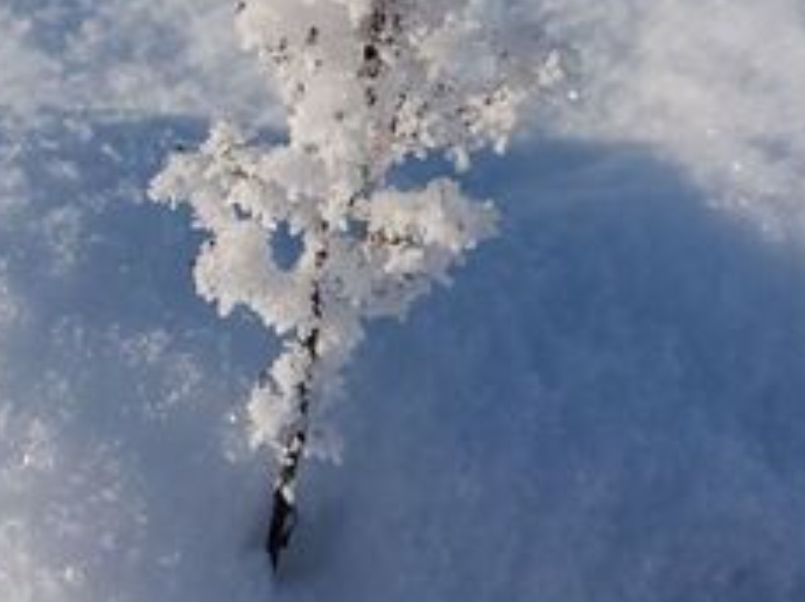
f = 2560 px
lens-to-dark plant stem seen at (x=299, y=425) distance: 19.3 in
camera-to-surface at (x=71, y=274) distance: 20.8 in
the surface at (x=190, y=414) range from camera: 20.1 in
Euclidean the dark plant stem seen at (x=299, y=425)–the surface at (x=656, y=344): 3.8 in
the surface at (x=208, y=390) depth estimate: 20.3 in
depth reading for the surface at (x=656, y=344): 21.7 in
